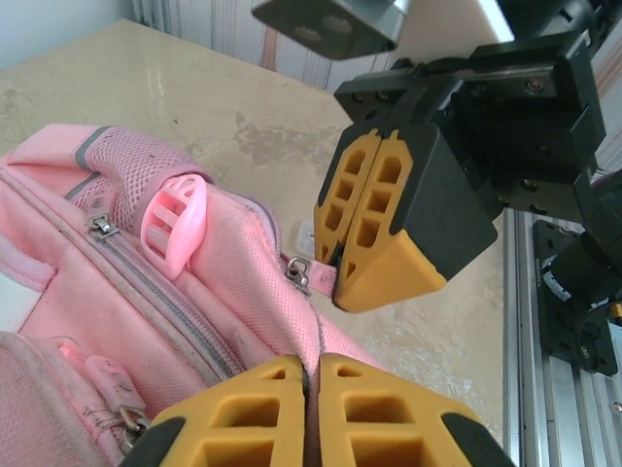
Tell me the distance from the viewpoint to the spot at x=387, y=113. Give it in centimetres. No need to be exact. around 15 cm
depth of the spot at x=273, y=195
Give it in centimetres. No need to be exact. around 45 cm
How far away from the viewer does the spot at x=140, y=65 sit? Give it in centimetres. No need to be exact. around 59 cm
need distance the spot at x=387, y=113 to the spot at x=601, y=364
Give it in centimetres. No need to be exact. around 37 cm
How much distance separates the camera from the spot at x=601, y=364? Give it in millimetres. around 363 mm
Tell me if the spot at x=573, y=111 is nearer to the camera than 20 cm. yep
